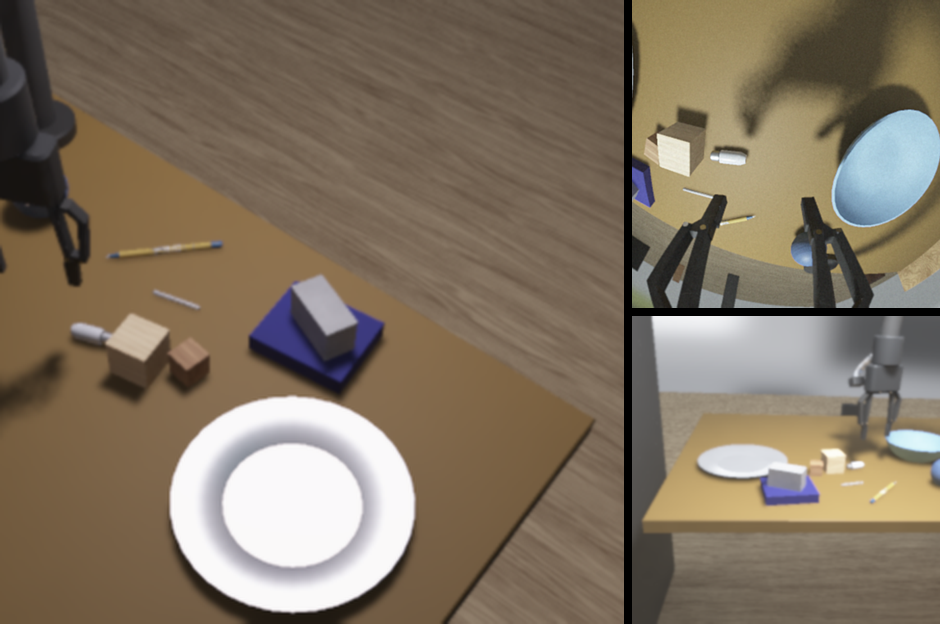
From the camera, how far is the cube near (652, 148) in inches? About 6.5 inches
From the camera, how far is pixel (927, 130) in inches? About 6.2 inches
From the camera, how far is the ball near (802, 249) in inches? About 9.3 inches
